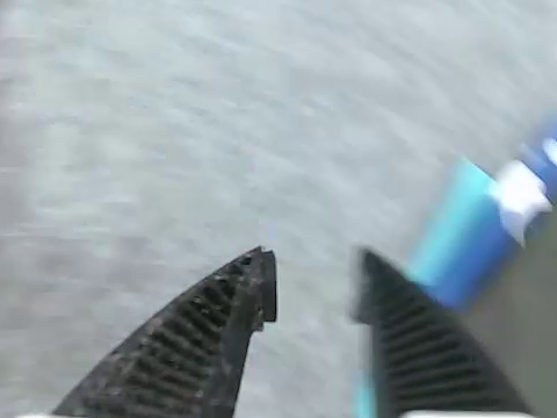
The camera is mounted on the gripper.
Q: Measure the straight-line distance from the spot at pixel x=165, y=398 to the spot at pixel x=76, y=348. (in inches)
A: I get 7.4 inches.
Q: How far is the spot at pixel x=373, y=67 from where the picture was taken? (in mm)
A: Estimated at 252 millimetres.
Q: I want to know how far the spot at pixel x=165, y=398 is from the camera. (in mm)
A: Approximately 89 millimetres.
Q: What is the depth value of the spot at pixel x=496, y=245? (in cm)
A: Somewhere near 23.8 centimetres.
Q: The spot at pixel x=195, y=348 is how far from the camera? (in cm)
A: That's 10.1 centimetres.
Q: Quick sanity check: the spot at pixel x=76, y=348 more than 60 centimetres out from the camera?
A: Nope.
